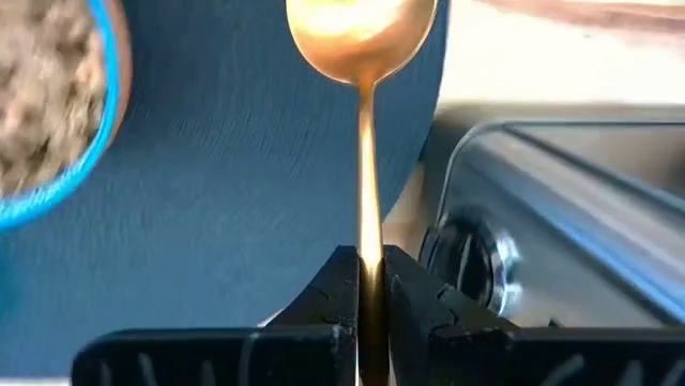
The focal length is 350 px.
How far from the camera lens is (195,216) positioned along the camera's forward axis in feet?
0.630

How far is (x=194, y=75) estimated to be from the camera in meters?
0.163

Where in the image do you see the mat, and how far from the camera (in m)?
(236, 193), 0.192 m

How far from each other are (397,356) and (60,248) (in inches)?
7.45

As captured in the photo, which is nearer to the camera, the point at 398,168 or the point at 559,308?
the point at 559,308

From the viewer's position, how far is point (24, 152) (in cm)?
11.5

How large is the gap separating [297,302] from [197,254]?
6.08 inches

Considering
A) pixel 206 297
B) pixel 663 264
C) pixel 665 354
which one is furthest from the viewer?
pixel 206 297

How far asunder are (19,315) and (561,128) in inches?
12.51

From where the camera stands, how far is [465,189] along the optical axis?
0.533ft

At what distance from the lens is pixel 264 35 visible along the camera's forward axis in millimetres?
162

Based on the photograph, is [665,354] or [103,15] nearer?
[665,354]

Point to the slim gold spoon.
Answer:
(364,128)

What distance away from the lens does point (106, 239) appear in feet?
0.610

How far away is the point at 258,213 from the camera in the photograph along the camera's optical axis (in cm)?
20.0

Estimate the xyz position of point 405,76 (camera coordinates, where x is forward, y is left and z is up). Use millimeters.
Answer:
(183, -35, 62)

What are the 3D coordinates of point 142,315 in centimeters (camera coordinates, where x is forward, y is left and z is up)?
(21.1, 12.1, -7.4)

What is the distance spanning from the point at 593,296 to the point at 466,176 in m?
0.072

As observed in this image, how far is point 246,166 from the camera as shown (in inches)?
7.36
